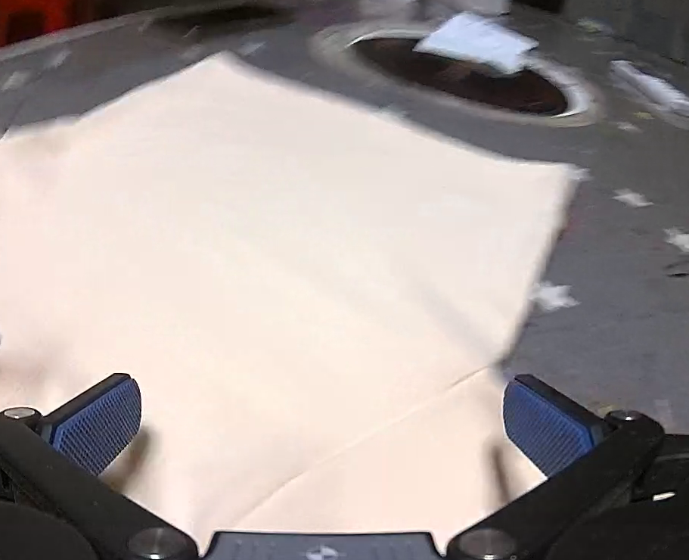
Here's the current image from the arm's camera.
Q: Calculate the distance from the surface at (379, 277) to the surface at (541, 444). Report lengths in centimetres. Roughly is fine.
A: It comes to 14 cm.
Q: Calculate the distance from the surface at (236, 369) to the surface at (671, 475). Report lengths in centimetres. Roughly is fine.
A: It comes to 15 cm.
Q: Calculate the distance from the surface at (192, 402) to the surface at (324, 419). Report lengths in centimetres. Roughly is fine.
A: It comes to 4 cm.
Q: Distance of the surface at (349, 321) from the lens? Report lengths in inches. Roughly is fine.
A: Its depth is about 9 in.
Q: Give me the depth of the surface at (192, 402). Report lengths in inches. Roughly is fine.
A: That's 7 in.
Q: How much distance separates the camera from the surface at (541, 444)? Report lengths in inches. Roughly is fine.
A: The depth is 4 in.
